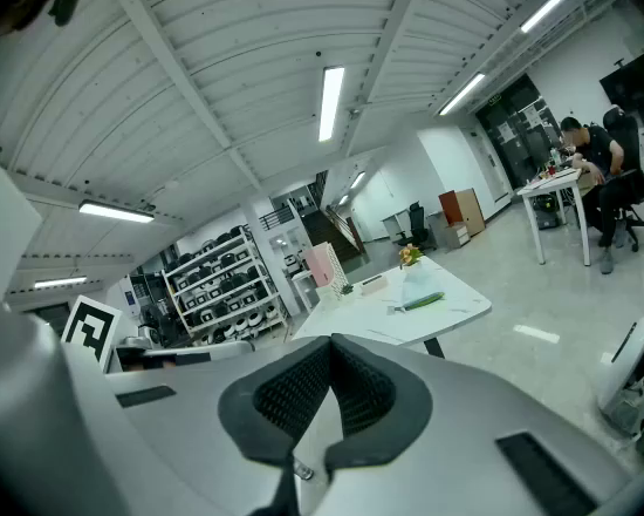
Pixel column 411, row 97 sits 2.20m from the camera.
Of pixel column 259, row 256 and pixel column 472, row 253, the one nearer the lens is pixel column 472, row 253.
Relative to the camera, pixel column 431, row 99 sits at a depth of 2.33m.
As far as I can tell, pixel column 261, row 97 is 1.56m from the camera.
The camera is separated from pixel column 429, row 222 by 3.18m.
Between pixel column 319, row 87 and pixel column 259, row 256, the distance is 3.11m.
From the viewpoint of this photo, pixel column 319, row 87 is 1.68m away.
